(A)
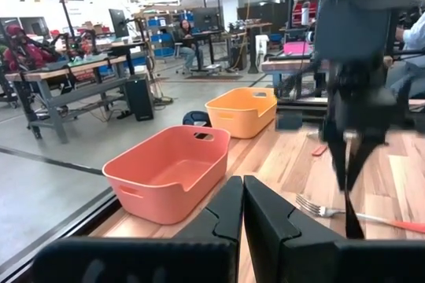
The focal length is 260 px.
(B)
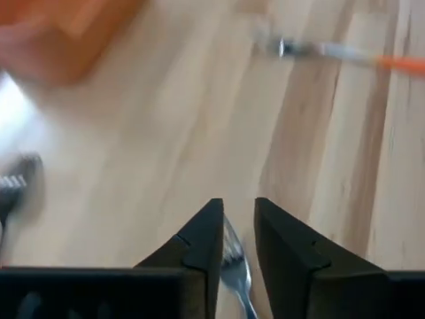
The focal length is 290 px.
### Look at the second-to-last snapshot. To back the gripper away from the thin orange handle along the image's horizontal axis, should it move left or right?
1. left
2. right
1.

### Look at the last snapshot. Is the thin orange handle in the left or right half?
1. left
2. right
2.

